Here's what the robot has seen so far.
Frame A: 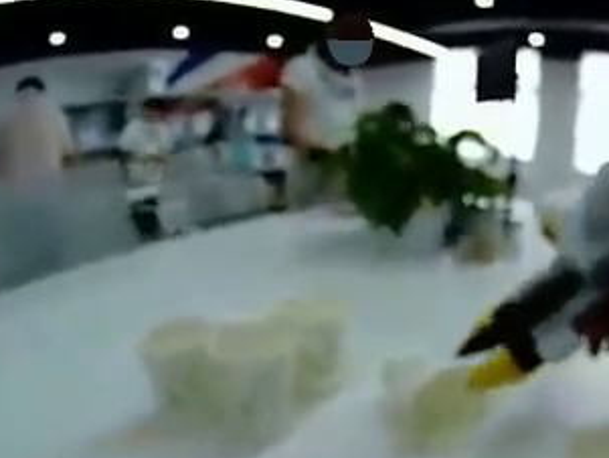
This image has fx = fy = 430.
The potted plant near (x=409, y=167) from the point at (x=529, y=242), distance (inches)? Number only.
19.1

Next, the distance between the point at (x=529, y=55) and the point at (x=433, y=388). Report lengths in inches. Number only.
230.7

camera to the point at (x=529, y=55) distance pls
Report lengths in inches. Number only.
190.7

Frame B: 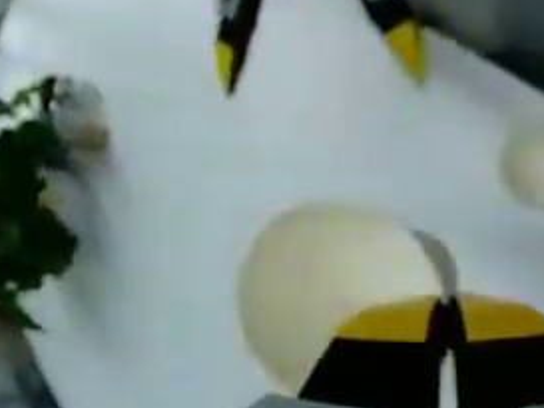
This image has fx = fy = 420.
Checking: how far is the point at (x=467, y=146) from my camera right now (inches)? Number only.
14.5

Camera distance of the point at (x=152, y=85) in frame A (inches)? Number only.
192.6

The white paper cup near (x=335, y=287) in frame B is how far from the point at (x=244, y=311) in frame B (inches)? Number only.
1.3

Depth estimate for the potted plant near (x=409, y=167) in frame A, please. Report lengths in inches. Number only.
31.6

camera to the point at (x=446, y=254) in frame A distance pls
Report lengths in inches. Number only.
35.6

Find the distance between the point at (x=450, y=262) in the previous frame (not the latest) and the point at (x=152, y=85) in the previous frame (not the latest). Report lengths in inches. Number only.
195.5

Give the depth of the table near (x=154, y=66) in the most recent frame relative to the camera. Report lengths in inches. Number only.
26.3

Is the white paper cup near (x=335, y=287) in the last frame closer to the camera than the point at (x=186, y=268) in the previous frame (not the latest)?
yes

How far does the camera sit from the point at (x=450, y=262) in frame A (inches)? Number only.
33.4

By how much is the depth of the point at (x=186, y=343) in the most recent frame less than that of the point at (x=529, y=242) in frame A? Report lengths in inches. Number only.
17.0

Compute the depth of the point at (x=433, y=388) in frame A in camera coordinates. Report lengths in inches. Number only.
12.0

